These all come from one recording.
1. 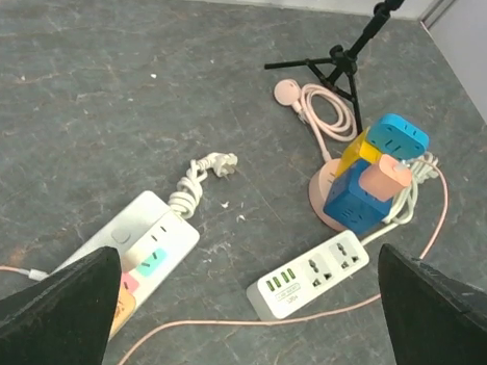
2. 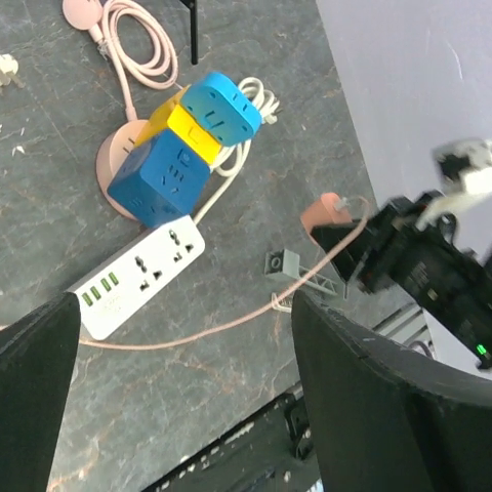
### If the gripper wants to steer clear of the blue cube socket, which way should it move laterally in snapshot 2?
right

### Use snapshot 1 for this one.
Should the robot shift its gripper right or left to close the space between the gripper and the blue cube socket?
right

